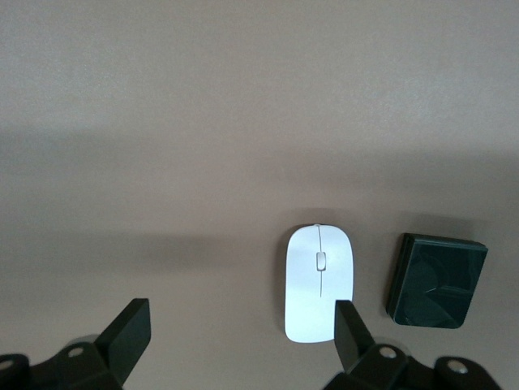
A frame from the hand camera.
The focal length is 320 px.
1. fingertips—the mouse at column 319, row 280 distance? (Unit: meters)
about 0.110 m
